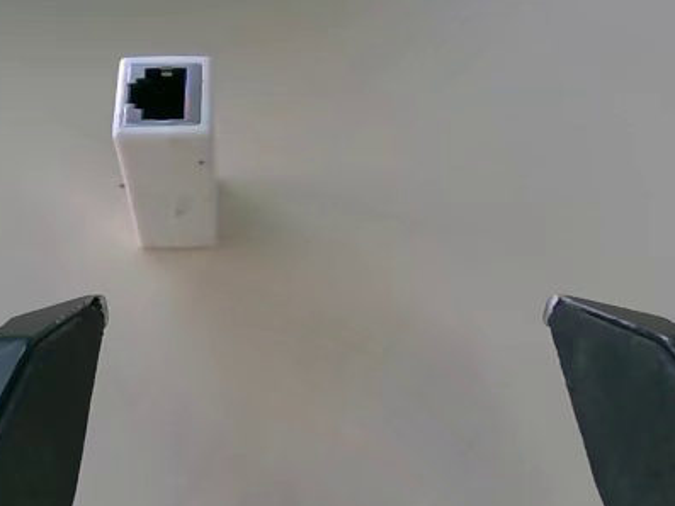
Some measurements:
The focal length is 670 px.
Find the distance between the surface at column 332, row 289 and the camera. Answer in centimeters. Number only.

14.4

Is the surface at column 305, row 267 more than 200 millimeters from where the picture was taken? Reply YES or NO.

NO.

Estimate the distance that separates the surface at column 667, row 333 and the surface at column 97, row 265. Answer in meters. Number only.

0.108

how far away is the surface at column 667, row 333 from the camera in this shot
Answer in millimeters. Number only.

82

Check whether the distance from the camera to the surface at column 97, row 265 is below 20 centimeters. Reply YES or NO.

YES.

